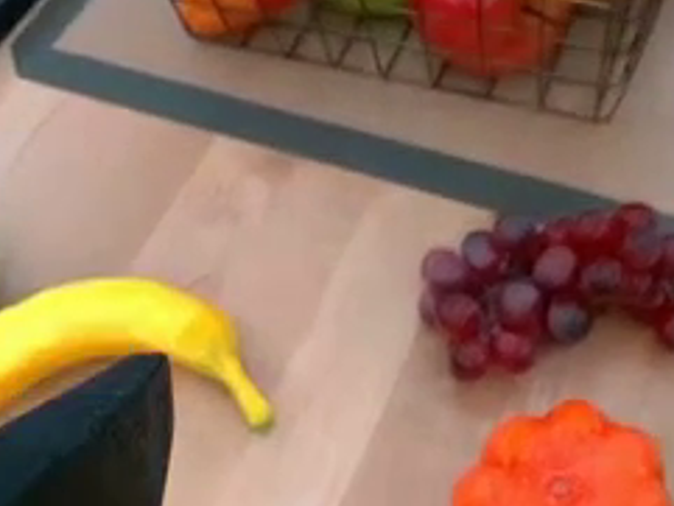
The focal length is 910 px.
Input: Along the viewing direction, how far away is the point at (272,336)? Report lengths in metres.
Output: about 0.406 meters
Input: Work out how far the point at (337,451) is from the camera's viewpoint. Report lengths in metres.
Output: about 0.373 meters
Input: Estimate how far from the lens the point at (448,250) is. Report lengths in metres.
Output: about 0.397 meters
